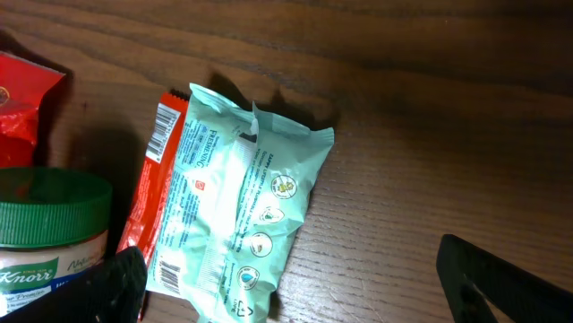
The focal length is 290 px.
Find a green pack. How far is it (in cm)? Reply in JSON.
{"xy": [234, 220], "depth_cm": 15.0}
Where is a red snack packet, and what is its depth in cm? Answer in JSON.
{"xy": [29, 79], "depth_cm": 18.7}
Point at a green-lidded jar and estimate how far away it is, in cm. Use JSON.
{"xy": [55, 198], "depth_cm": 15.4}
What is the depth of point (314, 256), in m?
0.165
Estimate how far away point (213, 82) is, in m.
0.170
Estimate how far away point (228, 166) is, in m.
0.145
